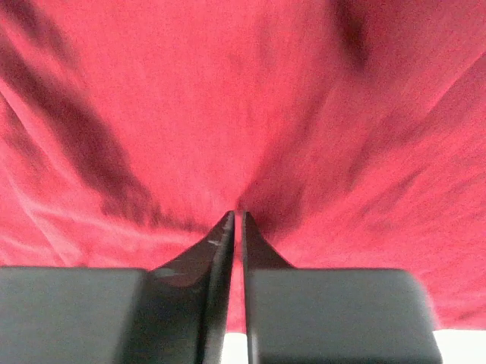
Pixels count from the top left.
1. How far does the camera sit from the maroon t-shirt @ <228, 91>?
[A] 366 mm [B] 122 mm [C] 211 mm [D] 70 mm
B
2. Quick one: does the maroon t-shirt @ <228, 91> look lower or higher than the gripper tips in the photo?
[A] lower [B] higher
B
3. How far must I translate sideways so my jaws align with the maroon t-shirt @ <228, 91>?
left 3 mm
